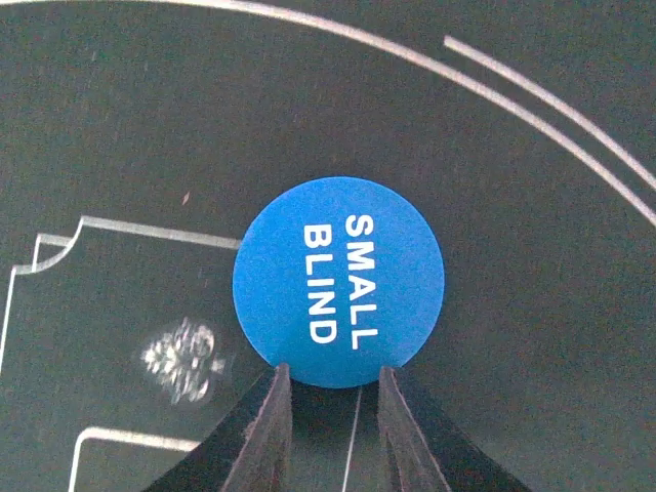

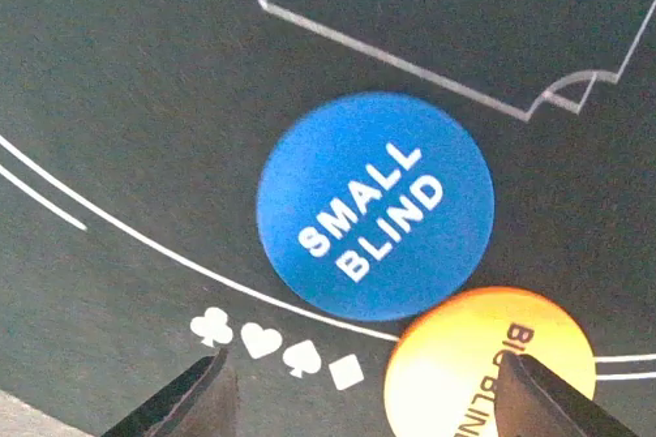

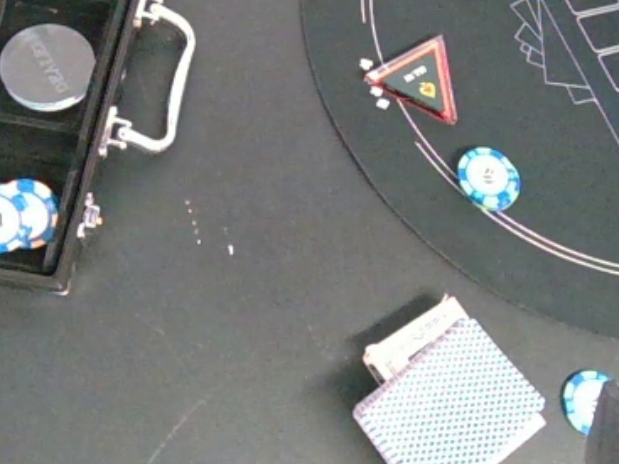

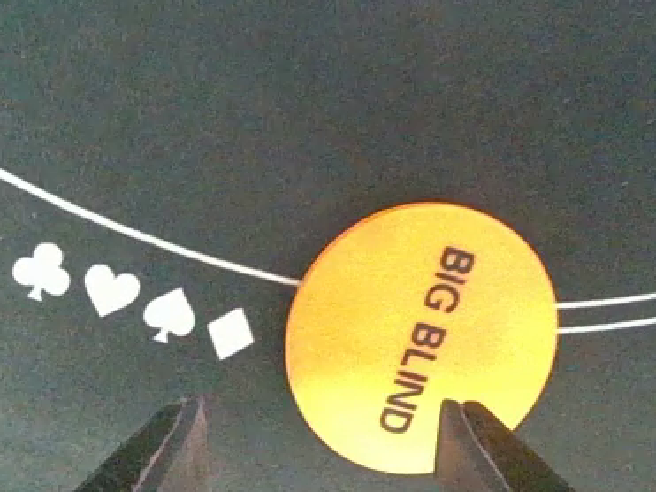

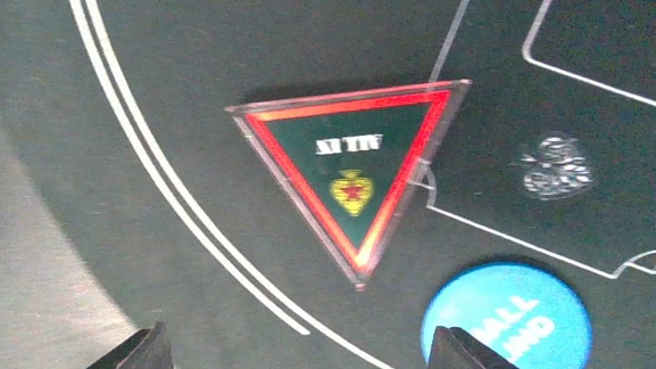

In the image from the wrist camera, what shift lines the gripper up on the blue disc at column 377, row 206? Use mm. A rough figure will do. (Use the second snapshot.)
right by 2, then up by 25
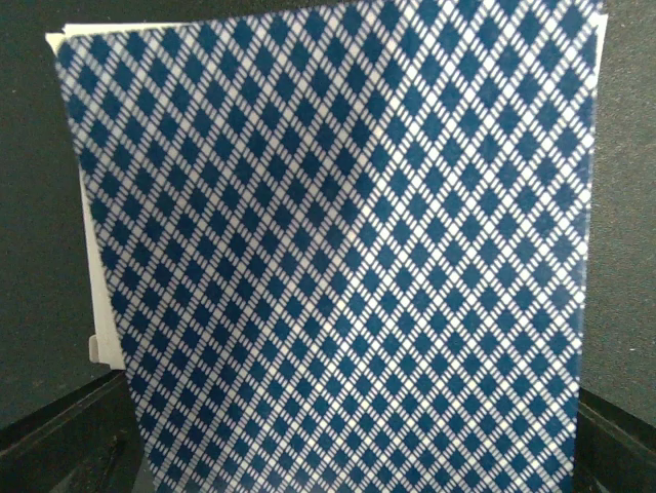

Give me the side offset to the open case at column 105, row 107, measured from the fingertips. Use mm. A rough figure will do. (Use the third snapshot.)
left by 113
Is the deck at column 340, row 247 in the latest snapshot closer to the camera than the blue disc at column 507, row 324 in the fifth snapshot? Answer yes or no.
Yes
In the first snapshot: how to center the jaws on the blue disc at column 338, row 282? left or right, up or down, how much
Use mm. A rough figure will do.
right by 0, then up by 26
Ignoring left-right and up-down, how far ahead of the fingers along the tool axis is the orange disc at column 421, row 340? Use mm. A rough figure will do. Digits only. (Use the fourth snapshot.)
26
